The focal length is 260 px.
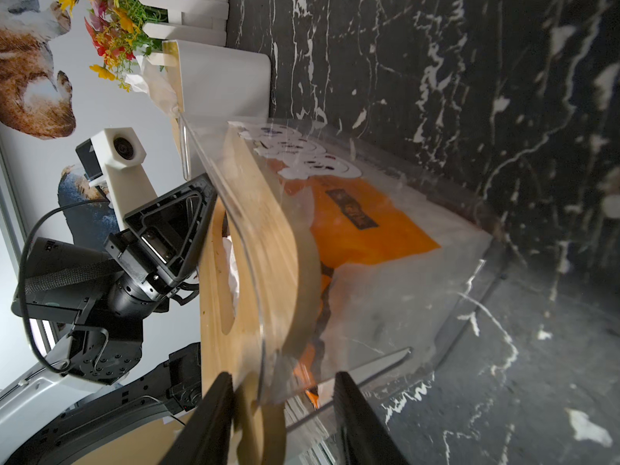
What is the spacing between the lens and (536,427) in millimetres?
116

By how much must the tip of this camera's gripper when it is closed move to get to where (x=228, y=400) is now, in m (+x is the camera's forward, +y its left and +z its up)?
(-0.014, 0.017, 0.002)

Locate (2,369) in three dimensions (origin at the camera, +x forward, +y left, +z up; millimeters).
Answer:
(511, 687, -286)

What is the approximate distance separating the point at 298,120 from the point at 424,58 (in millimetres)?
126

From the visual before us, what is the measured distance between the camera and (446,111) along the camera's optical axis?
130mm

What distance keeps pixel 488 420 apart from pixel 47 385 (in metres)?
0.434

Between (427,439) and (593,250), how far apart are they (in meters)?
0.135

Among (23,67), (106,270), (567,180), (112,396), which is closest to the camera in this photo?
(567,180)

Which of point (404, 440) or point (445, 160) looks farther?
point (404, 440)

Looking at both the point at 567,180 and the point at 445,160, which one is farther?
the point at 445,160

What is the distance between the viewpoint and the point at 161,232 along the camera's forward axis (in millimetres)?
214

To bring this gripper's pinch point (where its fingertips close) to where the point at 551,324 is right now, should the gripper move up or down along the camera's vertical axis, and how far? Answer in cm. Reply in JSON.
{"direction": "up", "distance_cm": 1.9}

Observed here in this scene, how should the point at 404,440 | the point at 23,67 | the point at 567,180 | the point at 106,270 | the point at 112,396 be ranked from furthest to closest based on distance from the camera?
the point at 23,67 → the point at 112,396 → the point at 106,270 → the point at 404,440 → the point at 567,180

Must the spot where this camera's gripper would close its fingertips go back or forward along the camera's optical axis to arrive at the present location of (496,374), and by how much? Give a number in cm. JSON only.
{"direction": "forward", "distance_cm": 3.2}

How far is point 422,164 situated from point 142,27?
43.3 centimetres

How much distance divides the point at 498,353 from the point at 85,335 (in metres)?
0.377

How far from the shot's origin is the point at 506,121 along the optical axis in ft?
0.365

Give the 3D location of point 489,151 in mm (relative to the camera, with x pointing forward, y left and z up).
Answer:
(117, -74, 32)

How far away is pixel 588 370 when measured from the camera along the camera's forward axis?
101 mm

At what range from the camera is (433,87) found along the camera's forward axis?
0.134m

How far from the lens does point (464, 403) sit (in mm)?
142

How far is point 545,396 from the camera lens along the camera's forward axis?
0.112 m

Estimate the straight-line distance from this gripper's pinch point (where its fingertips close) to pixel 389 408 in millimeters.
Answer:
135

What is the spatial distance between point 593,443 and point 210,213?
0.225 metres

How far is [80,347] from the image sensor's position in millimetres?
281

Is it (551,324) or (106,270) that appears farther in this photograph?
(106,270)

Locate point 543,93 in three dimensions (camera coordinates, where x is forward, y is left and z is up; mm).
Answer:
(101, -82, 46)
